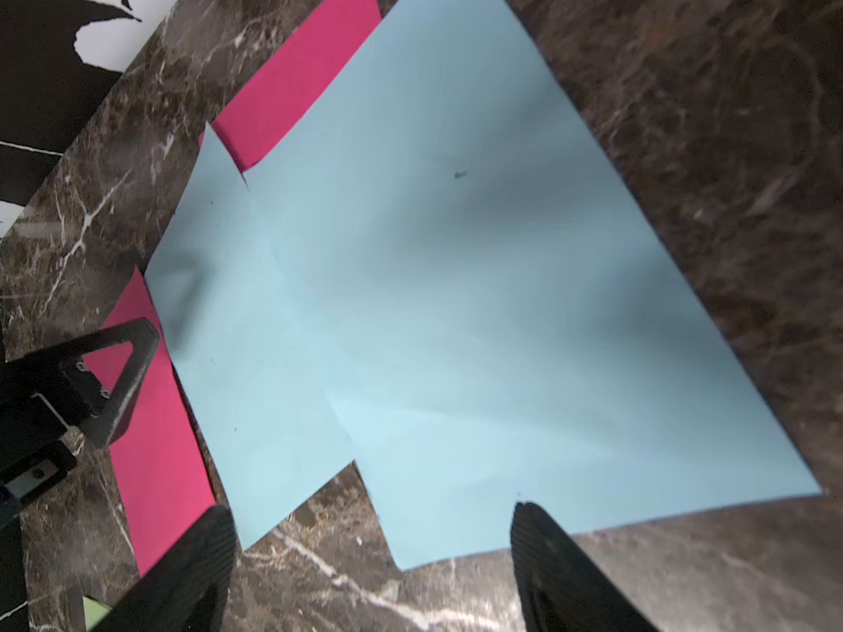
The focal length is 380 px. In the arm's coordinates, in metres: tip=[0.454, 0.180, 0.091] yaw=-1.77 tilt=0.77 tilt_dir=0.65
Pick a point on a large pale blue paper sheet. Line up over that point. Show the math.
Large pale blue paper sheet: pixel (527, 363)
Spot straight below the gripper: (478, 438)
Error right in the image ≈ 0.020 m
Error up in the image ≈ 0.029 m
Image right, in the arm's axes = (cos(yaw), sin(yaw)) = (cos(-1.77), sin(-1.77)) = (-0.198, -0.980)
Image up, in the arm's axes = (-sin(yaw), cos(yaw)) = (0.980, -0.198)
Move = error right · image right + error up · image up = 0.020 · (-0.198, -0.980) + 0.029 · (0.980, -0.198) = (0.024, -0.025) m
Goal = tip + move = (0.454, 0.180) + (0.024, -0.025) = (0.478, 0.155) m
Distance to move = √(0.024² + (-0.025)²) = 0.035 m
Already lined up (within 0.02 m)? 0.035 ≥ 0.02, so no
